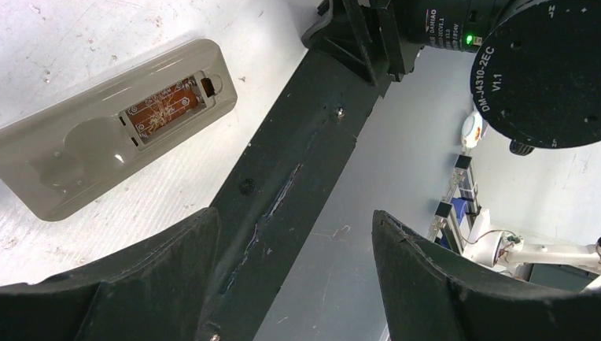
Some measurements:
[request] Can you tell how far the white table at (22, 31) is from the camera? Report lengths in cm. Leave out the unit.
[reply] 15.7
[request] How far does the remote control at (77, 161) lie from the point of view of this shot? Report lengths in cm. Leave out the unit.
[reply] 16.8
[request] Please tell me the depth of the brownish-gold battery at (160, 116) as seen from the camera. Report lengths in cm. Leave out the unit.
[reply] 19.4
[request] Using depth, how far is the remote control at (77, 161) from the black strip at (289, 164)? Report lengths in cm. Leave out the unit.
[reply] 17.8
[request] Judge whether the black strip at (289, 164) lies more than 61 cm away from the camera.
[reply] No
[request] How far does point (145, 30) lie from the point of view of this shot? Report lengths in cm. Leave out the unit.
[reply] 19.6
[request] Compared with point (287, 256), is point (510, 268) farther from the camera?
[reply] Yes
